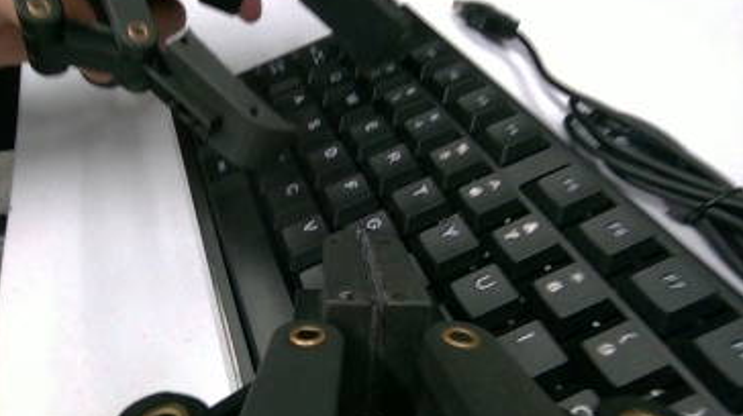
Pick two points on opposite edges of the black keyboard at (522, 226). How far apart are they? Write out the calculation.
True size ≈ 16.6 cm
Opposite edges: (198, 165), (701, 261)
Apparent size = √((701 − 198)² + (261 − 165)²) = 512 px
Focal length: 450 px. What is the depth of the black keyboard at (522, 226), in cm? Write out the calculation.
Depth = focal length × true size / apparent size = 450 × 16.6 / 512 = 14.6 cm
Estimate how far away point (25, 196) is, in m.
0.218
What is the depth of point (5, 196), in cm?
126.6
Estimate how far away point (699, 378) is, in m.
0.102
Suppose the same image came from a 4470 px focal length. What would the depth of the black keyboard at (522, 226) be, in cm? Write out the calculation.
Depth = focal length × true size / apparent size = 4470 × 16.6 / 512 = 144.9 cm
